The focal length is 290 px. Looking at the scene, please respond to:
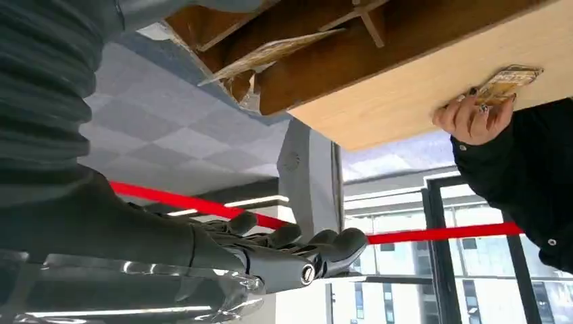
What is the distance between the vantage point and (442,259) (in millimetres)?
3011

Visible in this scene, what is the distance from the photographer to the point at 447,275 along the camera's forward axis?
2.95m

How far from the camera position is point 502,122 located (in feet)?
1.49

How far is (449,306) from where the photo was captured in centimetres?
284.3
